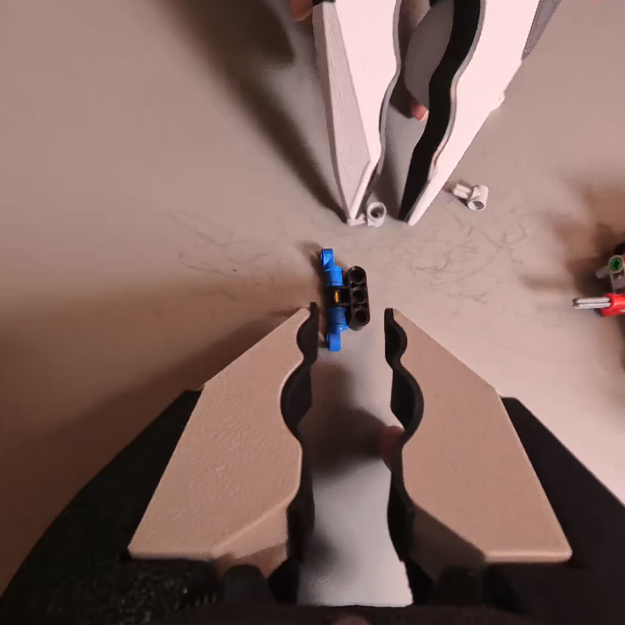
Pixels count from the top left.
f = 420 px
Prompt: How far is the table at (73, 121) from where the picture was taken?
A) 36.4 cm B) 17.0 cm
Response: B) 17.0 cm

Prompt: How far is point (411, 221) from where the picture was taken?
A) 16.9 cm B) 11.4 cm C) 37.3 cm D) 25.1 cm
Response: A) 16.9 cm

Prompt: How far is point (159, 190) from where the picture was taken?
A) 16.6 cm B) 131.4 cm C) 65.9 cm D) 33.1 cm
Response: A) 16.6 cm

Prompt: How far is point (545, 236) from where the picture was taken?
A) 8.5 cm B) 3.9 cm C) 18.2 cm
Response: C) 18.2 cm

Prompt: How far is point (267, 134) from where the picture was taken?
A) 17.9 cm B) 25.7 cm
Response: A) 17.9 cm

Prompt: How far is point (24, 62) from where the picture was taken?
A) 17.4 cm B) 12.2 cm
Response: A) 17.4 cm

